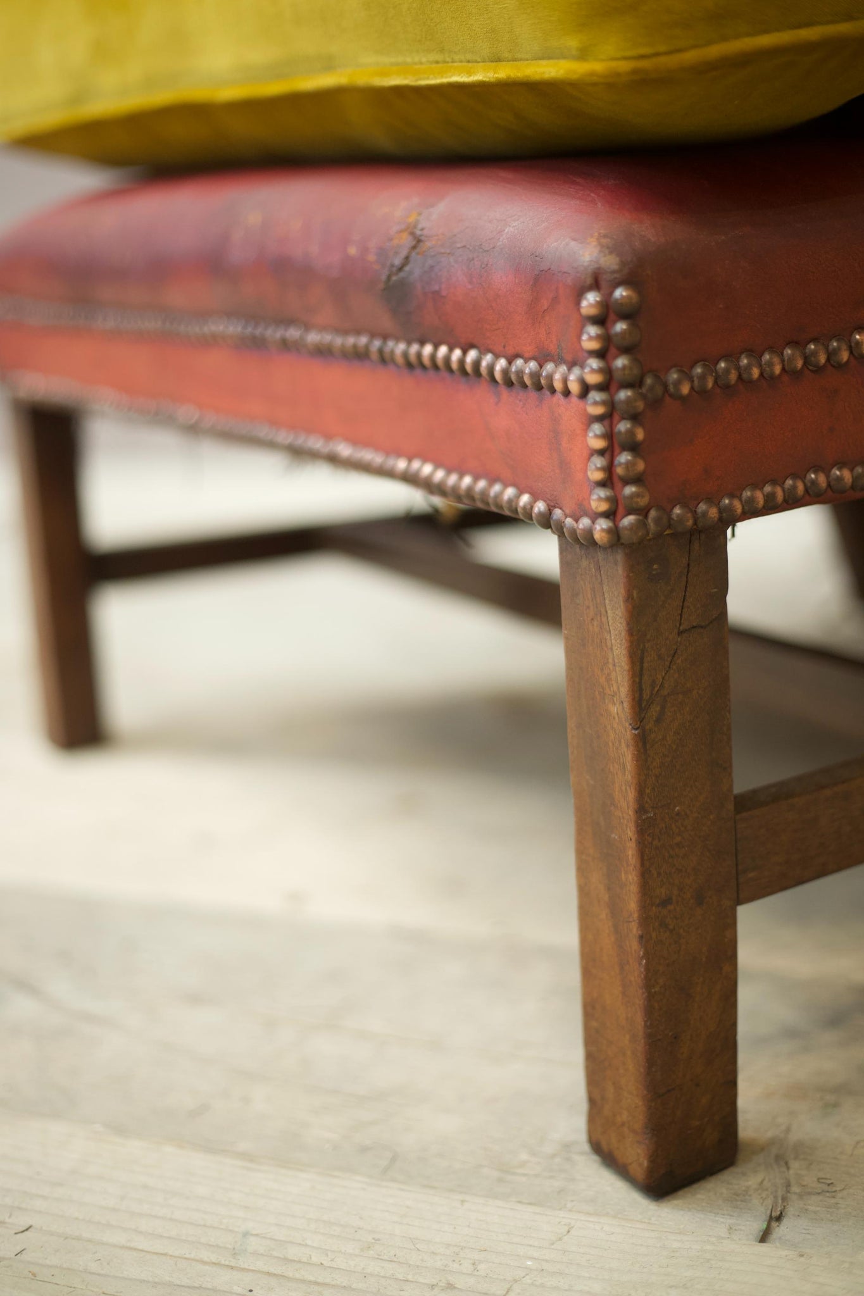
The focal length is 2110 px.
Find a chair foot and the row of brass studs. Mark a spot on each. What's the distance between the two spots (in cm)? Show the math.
Chair foot: pixel (654, 850), depth ~ 81.0 cm
Row of brass studs: pixel (623, 419), depth ~ 75.9 cm
Offset across the image ~ 16.1 cm
Depth offset = 81.0 - 75.9 = 5.1 cm
Straight-line distance = sqrt(offset across the image**2 + depth offset**2) = sqrt(16.1**2 + 5.1**2) = 16.9 cm
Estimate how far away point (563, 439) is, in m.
0.79
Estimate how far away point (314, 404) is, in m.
0.98
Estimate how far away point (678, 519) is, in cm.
77.3
